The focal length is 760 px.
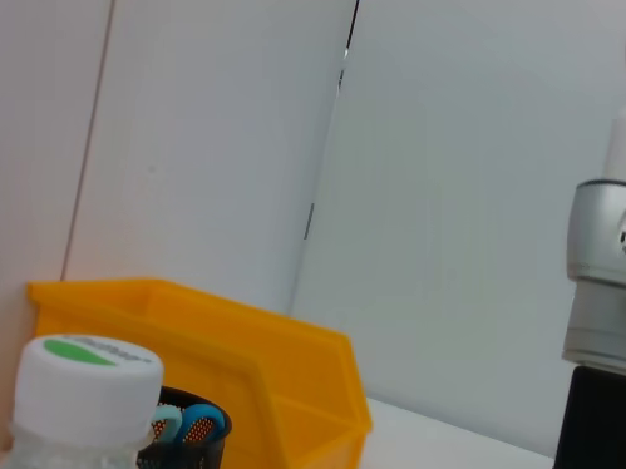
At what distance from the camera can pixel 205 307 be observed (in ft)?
2.024

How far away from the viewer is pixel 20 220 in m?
0.507

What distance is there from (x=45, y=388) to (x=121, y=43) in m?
0.428

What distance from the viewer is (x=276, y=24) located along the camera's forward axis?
0.747 m

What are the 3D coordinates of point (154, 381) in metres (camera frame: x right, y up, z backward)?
(-0.037, -0.035, -0.179)

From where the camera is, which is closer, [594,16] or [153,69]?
[153,69]

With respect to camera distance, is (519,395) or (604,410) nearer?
(604,410)

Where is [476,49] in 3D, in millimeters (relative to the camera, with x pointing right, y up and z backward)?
(179, 203, -849)

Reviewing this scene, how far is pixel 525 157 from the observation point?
32.63 inches

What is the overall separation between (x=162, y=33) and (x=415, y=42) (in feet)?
1.212

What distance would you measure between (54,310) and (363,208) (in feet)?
1.496

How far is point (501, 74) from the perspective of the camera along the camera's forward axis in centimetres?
83.8

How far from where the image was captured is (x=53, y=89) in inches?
19.92

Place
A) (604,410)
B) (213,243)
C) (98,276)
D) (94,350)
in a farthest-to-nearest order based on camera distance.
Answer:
(213,243) > (98,276) > (604,410) > (94,350)

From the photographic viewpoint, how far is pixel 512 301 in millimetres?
834

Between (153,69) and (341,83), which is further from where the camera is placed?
(341,83)

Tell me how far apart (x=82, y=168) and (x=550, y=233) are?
0.500 meters

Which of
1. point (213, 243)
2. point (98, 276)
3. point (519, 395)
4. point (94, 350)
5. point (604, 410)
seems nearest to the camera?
point (94, 350)

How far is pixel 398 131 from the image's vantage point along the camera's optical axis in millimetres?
883

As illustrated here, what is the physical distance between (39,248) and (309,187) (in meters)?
0.425

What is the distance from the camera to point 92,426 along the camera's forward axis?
0.168m

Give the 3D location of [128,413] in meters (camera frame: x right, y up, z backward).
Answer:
(-0.041, -0.040, -0.172)

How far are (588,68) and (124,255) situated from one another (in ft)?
1.684
